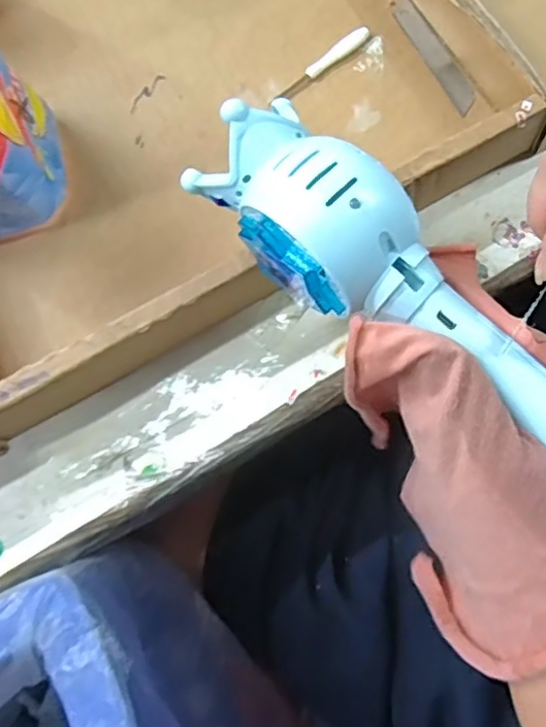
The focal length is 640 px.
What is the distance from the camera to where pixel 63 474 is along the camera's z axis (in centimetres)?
38.4

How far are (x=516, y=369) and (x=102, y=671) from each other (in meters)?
0.229

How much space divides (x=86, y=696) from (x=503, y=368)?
23.5cm

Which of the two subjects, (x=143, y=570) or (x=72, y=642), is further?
(x=143, y=570)

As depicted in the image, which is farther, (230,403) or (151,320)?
(230,403)

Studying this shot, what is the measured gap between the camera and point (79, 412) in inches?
15.34

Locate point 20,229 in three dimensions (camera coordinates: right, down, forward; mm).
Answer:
(-144, -83, 397)

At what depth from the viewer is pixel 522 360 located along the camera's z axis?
0.259 m

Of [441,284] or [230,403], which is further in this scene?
[230,403]

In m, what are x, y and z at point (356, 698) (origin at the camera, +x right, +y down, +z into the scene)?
(0.058, 0.197, 0.452)

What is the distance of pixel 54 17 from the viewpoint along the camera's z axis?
436mm

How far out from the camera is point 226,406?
37.7 centimetres

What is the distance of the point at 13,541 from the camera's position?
384 mm

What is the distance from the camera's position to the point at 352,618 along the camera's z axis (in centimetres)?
45.1

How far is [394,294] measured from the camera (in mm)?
261

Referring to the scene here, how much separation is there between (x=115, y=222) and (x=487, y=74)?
0.819ft

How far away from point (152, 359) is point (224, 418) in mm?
54

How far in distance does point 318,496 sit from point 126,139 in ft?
0.899

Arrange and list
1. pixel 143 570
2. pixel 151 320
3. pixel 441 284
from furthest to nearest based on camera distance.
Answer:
pixel 143 570, pixel 151 320, pixel 441 284

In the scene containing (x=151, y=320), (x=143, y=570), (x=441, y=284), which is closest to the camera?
(x=441, y=284)

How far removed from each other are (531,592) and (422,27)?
34.1 centimetres

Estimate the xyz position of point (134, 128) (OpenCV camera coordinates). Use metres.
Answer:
(-0.089, -0.155, 0.412)

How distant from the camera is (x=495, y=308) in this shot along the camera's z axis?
0.903 feet
